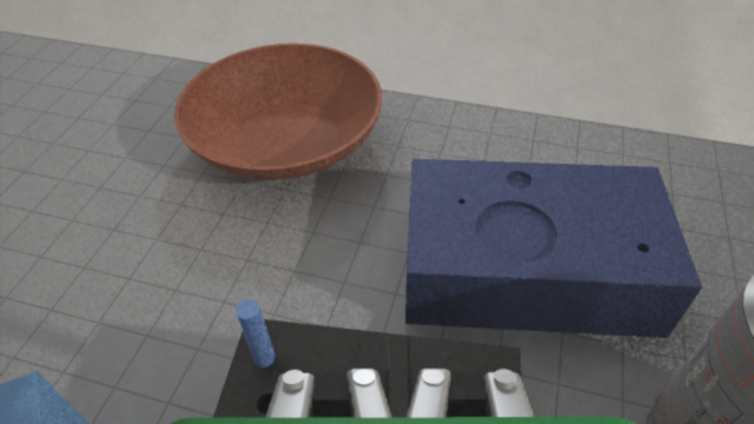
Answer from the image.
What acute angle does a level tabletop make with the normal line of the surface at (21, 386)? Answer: 90°
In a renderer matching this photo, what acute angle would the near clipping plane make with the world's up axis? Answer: 48°
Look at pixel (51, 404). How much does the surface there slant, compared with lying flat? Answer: 90°
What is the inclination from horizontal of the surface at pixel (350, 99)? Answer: 40°
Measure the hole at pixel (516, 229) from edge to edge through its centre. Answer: 4.6 cm
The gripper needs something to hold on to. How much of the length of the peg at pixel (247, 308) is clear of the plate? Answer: 4.1 cm
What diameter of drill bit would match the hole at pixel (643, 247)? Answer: 0.7 cm
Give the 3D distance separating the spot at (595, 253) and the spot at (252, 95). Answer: 31.3 cm
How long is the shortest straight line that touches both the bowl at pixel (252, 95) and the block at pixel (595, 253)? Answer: 5.0 cm
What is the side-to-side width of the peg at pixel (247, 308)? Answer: 1.0 cm
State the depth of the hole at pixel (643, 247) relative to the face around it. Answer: 0.6 cm
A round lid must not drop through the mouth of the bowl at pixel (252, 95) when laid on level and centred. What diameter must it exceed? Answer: 15.2 cm
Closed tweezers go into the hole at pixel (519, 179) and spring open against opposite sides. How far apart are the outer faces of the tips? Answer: 1.6 cm
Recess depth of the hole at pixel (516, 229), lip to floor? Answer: 0.4 cm
